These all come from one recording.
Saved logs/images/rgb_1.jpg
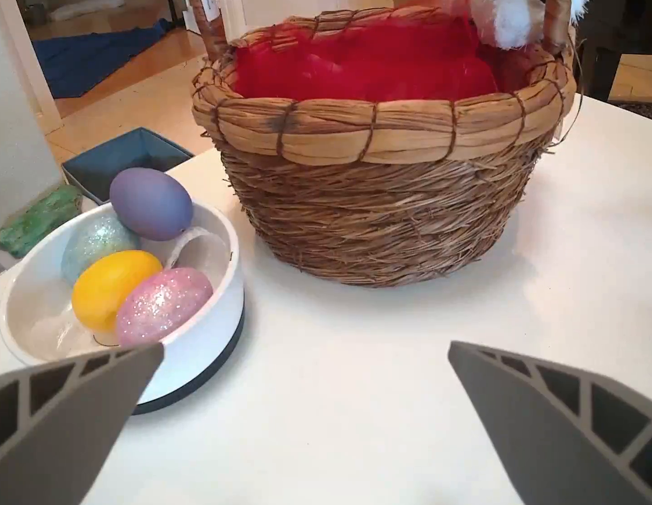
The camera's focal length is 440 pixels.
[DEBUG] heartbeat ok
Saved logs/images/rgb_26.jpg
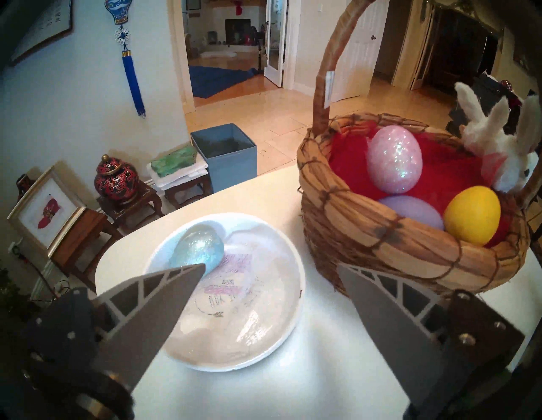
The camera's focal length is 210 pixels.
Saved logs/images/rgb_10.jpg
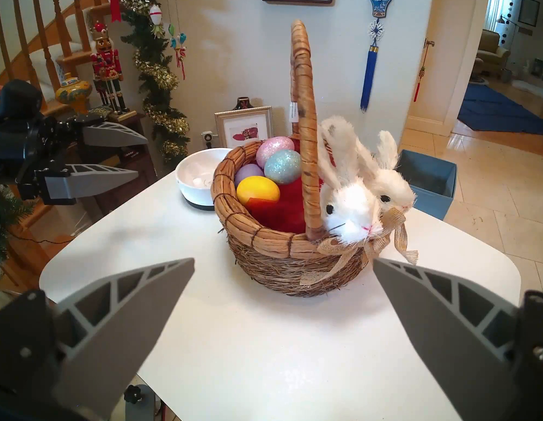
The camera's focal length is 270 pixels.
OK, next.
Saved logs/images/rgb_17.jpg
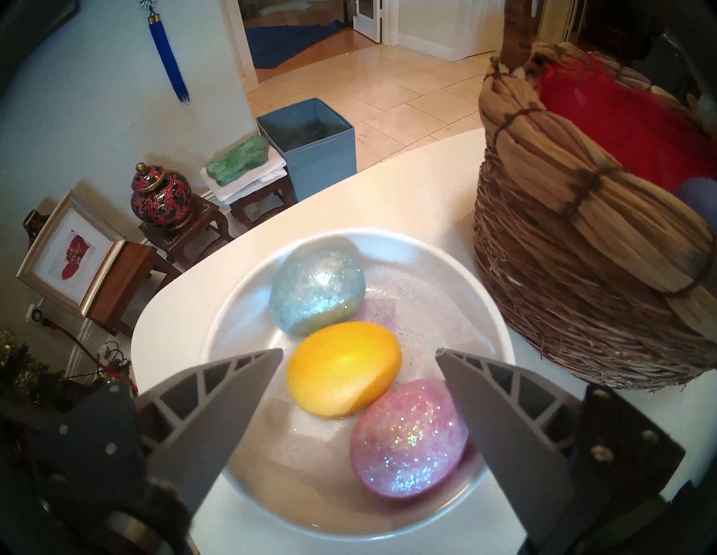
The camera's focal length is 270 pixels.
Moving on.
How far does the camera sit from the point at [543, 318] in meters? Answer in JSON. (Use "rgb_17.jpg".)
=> {"answer_m": 0.131}
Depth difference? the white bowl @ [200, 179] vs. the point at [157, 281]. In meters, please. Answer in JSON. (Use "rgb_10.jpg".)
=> {"answer_m": 0.437}
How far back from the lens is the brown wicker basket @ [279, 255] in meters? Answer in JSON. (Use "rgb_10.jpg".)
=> {"answer_m": 0.255}
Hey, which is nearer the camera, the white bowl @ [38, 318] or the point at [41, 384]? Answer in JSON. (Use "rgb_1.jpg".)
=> {"answer": "point at [41, 384]"}
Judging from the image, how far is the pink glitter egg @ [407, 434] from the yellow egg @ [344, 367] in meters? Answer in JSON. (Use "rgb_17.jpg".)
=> {"answer_m": 0.034}
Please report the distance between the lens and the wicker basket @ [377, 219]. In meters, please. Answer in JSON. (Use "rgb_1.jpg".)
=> {"answer_m": 0.235}
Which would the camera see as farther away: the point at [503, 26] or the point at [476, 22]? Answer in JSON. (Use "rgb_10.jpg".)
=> {"answer": "point at [503, 26]"}
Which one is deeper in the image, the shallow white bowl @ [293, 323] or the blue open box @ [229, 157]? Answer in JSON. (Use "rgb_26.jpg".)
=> {"answer": "blue open box"}
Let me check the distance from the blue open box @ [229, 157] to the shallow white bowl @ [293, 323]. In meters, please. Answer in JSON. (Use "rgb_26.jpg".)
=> {"answer_m": 1.150}
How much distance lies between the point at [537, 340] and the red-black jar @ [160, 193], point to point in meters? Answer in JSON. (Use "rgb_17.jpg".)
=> {"answer_m": 1.042}
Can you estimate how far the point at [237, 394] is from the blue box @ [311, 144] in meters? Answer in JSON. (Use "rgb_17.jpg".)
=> {"answer_m": 1.117}
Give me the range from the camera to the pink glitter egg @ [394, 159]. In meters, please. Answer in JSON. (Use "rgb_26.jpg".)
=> {"answer_m": 0.136}
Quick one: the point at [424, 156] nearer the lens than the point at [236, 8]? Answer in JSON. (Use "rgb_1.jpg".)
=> {"answer": true}
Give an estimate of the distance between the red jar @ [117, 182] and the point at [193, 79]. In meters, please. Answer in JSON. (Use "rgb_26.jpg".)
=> {"answer_m": 3.362}
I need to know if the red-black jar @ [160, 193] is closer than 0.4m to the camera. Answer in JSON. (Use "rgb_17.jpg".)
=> {"answer": false}
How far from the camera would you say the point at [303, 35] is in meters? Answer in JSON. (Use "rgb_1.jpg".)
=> {"answer_m": 0.332}
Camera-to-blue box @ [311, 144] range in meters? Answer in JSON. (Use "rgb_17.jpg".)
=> {"answer_m": 1.039}
